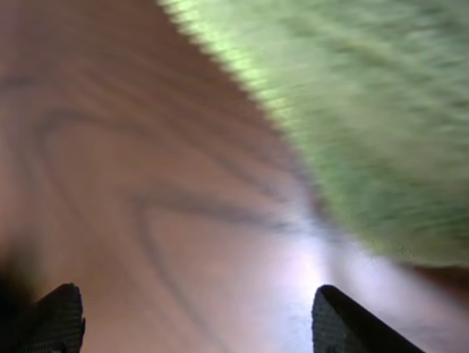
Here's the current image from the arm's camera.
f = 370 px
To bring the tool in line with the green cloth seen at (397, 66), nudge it right.
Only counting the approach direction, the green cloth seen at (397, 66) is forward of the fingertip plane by 30 millimetres.
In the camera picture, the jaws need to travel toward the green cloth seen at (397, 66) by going up.
